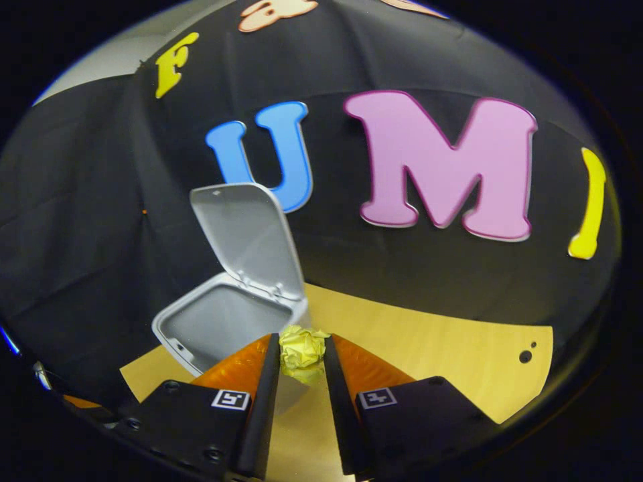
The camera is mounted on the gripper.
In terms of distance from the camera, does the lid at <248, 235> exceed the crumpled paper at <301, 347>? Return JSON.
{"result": true}
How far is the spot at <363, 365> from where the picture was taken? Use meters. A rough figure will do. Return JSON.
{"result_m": 0.09}
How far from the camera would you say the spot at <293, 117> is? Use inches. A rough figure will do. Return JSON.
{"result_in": 16}
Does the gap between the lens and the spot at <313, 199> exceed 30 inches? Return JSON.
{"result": false}
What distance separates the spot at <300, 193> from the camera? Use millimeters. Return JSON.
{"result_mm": 521}
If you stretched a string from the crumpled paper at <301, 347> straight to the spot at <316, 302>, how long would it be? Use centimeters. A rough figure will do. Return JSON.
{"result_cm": 59}
